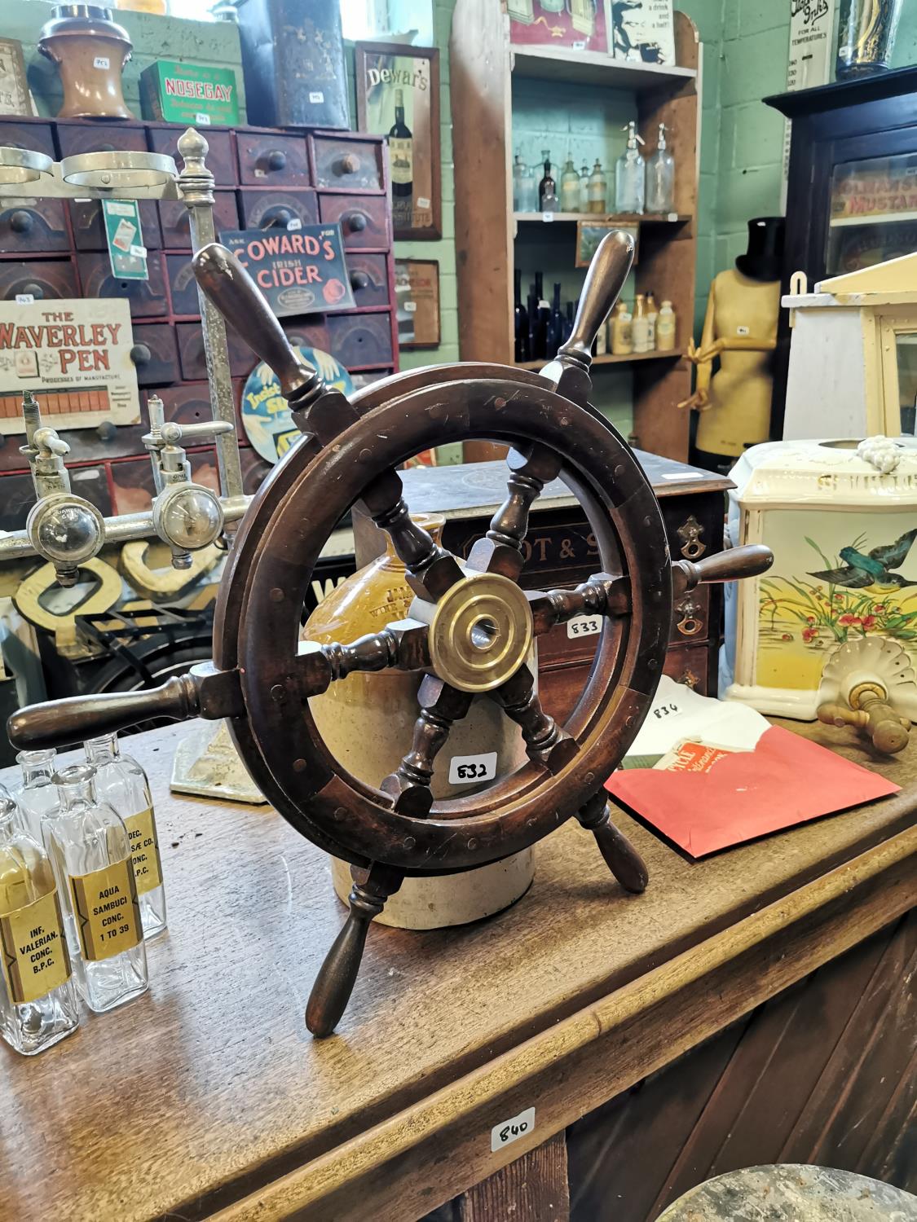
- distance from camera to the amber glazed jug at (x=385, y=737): 43.1 inches
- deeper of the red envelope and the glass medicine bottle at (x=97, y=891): the red envelope
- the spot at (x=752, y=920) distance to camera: 46.3 inches
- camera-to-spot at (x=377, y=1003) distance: 42.1 inches
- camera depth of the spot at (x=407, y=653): 39.1 inches
